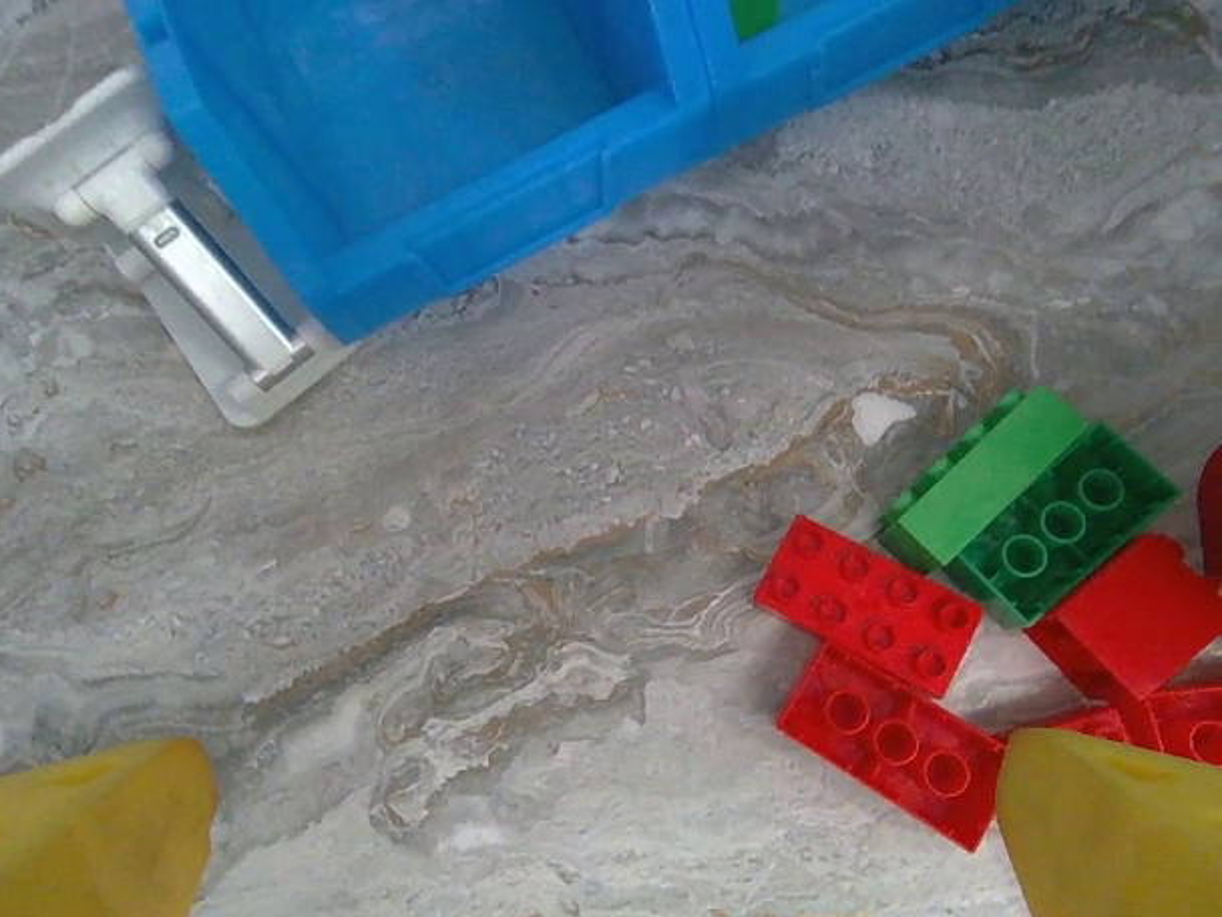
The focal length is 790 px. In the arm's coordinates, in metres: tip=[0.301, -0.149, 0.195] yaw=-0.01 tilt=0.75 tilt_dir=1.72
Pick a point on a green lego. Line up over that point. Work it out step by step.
Green lego: at (1098, 497)
Spot straight below the gripper: (682, 744)
Offset right in the picture ≈ 0.134 m
Offset up in the picture ≈ 0.074 m
Picture right, in the arm's axes = (cos(yaw), sin(yaw)) = (cos(-0.01), sin(-0.01)) = (1.000, -0.010)
Picture up, in the arm's axes = (-sin(yaw), cos(yaw)) = (0.010, 1.000)
Move = offset right * picture right + offset up * picture up = 0.134 * (1.000, -0.010) + 0.074 * (0.010, 1.000) = (0.135, 0.073) m
New position = tip + move = (0.301, -0.149) + (0.135, 0.073) = (0.436, -0.076) m
Length of the move = sqrt(0.135^2 + 0.073^2) = 0.153 m
Lined up already (within 0.02 m)? 0.153 >= 0.02, so no
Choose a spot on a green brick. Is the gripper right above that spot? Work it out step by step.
Green brick: at (1024, 437)
Spot straight below the gripper: (682, 744)
Offset right in the picture ≈ 0.109 m
Offset up in the picture ≈ 0.090 m
Picture right, in the arm's axes = (cos(yaw), sin(yaw)) = (cos(-0.01), sin(-0.01)) = (1.000, -0.010)
Picture up, in the arm's axes = (-sin(yaw), cos(yaw)) = (0.010, 1.000)
Move = offset right * picture right + offset up * picture up = 0.109 * (1.000, -0.010) + 0.090 * (0.010, 1.000) = (0.110, 0.089) m
New position = tip + move = (0.301, -0.149) + (0.110, 0.089) = (0.411, -0.060) m
Length of the move = sqrt(0.110^2 + 0.089^2) = 0.141 m
Lined up (within 0.02 m)? 0.141 >= 0.02, so no
